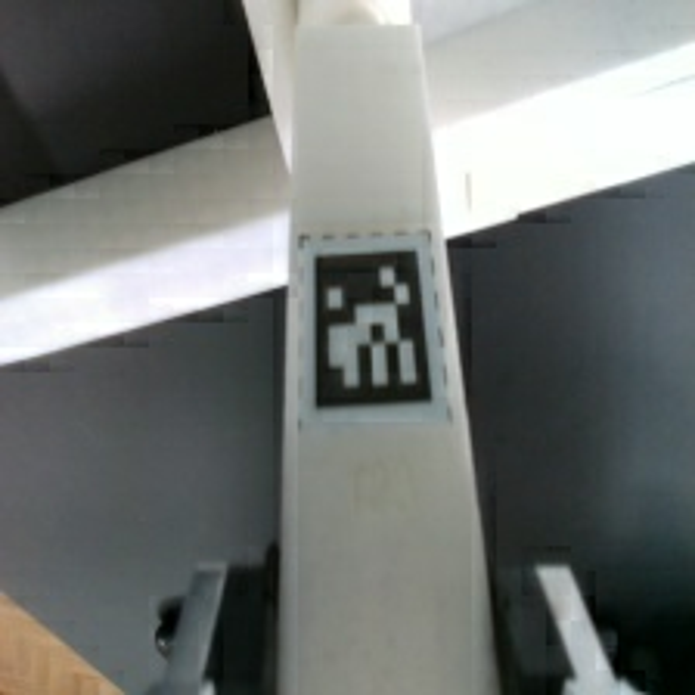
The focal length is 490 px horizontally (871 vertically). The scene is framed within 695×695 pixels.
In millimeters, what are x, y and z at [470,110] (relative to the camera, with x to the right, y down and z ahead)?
(35, -39, 147)

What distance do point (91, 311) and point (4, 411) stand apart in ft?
0.42

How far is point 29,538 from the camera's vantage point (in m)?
0.33

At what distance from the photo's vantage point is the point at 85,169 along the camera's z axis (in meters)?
0.19

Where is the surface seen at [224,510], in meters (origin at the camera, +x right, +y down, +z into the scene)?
(-0.083, 0.062, 0.320)

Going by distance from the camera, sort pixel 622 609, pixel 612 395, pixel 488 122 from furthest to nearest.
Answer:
pixel 622 609, pixel 612 395, pixel 488 122

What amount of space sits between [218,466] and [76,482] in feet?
0.29

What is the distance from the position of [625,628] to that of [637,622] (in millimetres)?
12

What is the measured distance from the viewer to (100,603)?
39.0cm

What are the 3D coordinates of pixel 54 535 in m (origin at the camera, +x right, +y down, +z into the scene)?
(-0.201, 0.073, 0.331)

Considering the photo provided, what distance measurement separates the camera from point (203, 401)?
261 millimetres

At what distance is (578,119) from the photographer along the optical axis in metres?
0.15

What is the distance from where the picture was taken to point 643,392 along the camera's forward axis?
26.6 centimetres

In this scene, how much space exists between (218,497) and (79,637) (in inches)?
8.18

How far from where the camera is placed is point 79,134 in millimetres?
179

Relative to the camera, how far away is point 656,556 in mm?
370

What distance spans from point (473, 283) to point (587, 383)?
8.5 cm

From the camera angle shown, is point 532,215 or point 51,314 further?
point 532,215

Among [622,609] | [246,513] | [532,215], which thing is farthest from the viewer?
[622,609]

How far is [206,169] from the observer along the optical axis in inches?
6.87

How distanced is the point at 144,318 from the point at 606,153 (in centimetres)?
16.0

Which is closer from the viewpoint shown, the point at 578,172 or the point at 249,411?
the point at 578,172

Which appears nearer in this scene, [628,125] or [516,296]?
[628,125]
